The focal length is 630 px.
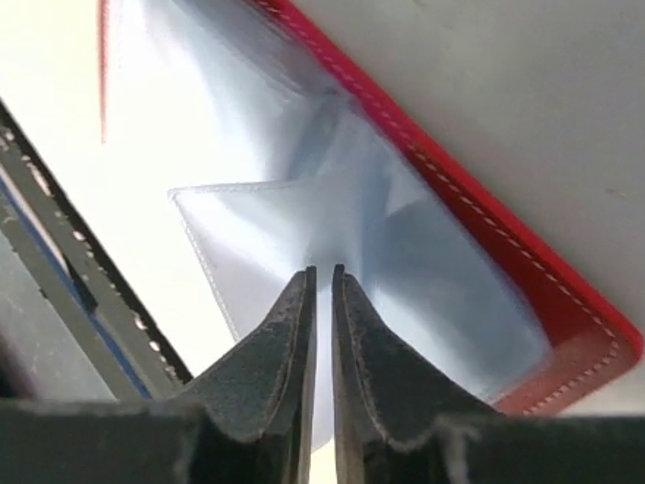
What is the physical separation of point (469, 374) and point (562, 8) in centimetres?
7.4

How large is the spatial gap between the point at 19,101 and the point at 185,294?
124 millimetres

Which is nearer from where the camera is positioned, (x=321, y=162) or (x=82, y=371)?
(x=321, y=162)

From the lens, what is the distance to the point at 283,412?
0.072 m

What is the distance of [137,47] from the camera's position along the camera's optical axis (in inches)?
6.25

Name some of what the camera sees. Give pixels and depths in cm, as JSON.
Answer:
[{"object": "card holder", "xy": [216, 65], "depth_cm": 14.0}]

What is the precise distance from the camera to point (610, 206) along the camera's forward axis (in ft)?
0.351

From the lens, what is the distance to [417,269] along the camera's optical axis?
13.3 cm

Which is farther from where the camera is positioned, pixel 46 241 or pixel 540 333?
pixel 46 241

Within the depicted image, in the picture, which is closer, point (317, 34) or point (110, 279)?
point (317, 34)

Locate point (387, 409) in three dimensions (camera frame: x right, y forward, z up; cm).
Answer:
(0.7, 7.3, -1.9)

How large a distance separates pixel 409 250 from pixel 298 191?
0.030 meters

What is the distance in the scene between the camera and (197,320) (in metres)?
0.265

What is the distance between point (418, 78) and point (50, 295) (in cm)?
34.3

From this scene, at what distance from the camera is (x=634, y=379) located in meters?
0.121

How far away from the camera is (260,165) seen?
0.482 ft

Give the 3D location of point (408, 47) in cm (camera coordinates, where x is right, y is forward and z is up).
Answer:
(1.7, 12.0, 3.8)

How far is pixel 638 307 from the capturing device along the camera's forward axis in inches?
4.45
